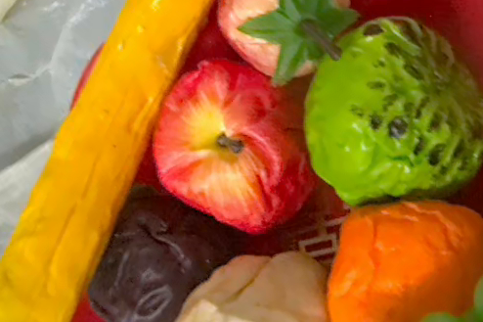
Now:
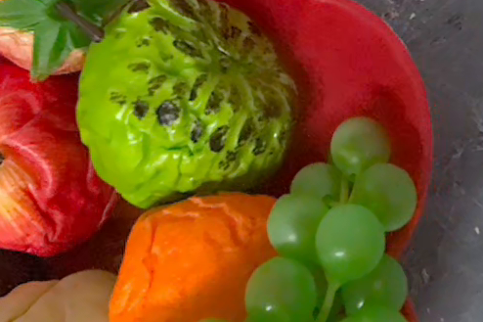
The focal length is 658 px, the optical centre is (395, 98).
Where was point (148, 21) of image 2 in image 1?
[383, 44]
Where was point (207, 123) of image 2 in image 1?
[428, 140]
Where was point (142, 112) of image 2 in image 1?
[376, 124]
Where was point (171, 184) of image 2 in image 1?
[388, 188]
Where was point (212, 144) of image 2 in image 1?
[430, 158]
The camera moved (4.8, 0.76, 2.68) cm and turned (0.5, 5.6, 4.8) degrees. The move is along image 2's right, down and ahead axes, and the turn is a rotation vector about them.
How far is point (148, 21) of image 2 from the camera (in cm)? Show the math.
Match in image 1: (383, 44)
Lens distortion: small
Without the rotation = (383, 44) rotated by (-0.5, -5.6, -4.8) degrees = (314, 53)
Shift in x = 314 - 148 = 166 px
Pixels from centre = 314 - 395 = -81 px
Depth = (focal length · move right - pixels from centre · move ahead) / shift = (658 · 4.8 - (-81) · 2.68) / 166 = (3158.4 - (-217.08)) / 166 = 3375.48 / 166 = 20.3 cm
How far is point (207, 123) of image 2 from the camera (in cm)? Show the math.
Match in image 1: (428, 140)
Lens distortion: small
Without the rotation = (428, 140) rotated by (-0.5, -5.6, -4.8) degrees = (367, 146)
Shift in x = 367 - 207 = 160 px
Pixels from centre = 367 - 395 = -28 px
Depth = (focal length · move right - pixels from centre · move ahead) / shift = (658 · 4.8 - (-28) · 2.68) / 160 = (3158.4 - (-75.04)) / 160 = 3233.44 / 160 = 20.2 cm
